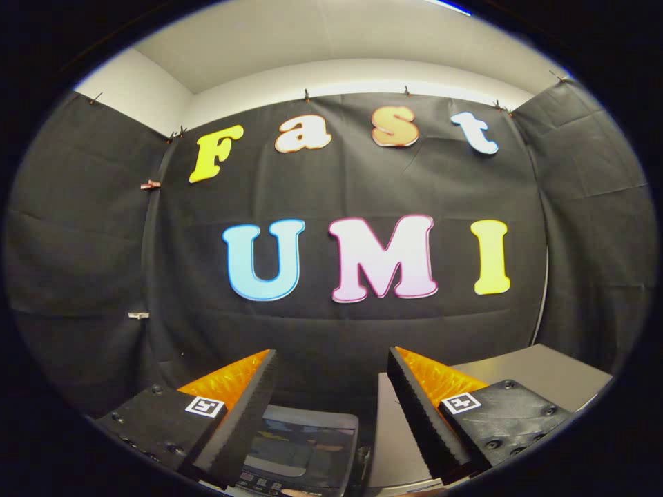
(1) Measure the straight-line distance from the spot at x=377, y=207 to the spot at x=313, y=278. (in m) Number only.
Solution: 0.351
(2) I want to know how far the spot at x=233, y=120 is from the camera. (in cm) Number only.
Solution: 92.3
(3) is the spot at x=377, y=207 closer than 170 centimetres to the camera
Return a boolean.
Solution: True
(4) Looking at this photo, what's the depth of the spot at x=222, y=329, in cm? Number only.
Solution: 75.5
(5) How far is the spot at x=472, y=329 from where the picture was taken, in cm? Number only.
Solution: 63.1
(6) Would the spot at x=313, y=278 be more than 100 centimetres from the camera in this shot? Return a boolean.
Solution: False
